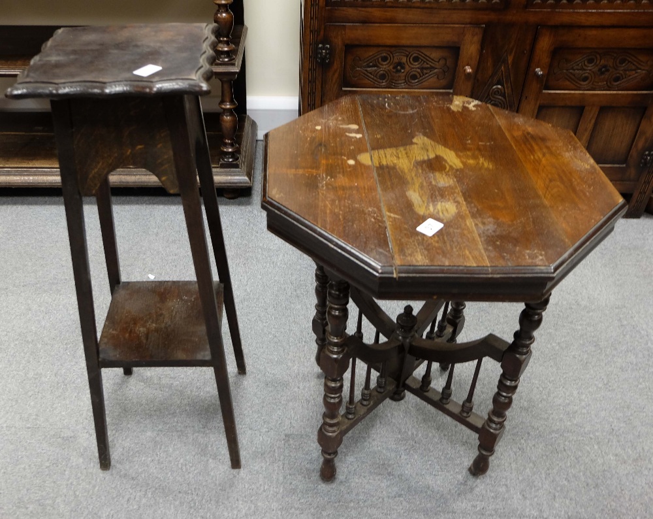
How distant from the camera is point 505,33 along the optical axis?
2.22 m

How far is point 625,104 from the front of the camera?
2420 millimetres

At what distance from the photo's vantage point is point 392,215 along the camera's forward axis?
1.19m

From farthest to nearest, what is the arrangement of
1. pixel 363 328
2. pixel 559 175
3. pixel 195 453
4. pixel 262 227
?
pixel 262 227, pixel 363 328, pixel 195 453, pixel 559 175

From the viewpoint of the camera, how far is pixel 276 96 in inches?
122

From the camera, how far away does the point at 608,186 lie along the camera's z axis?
1324mm

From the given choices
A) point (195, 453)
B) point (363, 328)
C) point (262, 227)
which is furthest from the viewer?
point (262, 227)

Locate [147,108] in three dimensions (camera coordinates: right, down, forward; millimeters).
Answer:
(-338, -286, 1075)

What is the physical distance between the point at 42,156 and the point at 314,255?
6.63 feet

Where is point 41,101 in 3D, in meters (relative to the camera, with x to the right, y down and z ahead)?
(-1.59, -0.88, 3.18)

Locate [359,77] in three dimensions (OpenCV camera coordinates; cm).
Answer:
(13, -74, 230)

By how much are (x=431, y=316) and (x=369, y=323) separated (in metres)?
0.45

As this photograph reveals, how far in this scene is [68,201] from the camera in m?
1.17

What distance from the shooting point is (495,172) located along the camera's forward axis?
1345 millimetres

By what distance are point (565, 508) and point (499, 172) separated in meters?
0.94

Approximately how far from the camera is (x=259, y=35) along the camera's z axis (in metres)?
2.89

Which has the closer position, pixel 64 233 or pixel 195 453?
pixel 195 453

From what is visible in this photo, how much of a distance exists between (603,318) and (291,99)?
6.21 feet

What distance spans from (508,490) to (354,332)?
75 centimetres

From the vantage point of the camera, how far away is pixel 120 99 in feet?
3.48

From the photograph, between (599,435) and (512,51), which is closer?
(599,435)

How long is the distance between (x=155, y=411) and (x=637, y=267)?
2019 mm

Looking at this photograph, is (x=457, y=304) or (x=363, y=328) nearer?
(x=457, y=304)
